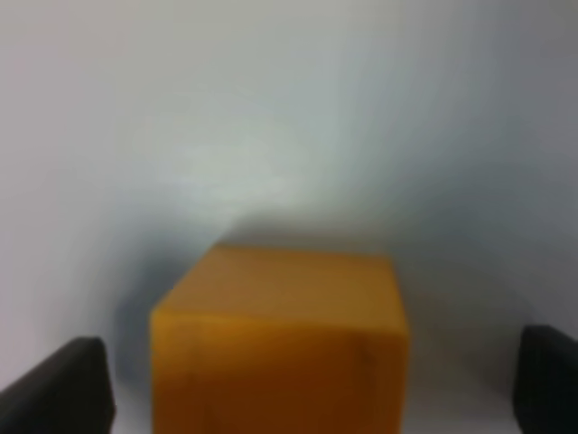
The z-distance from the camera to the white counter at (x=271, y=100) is eleven centimetres.
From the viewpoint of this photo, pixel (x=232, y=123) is eleven centimetres away.
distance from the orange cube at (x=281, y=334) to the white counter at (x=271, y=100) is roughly five centimetres
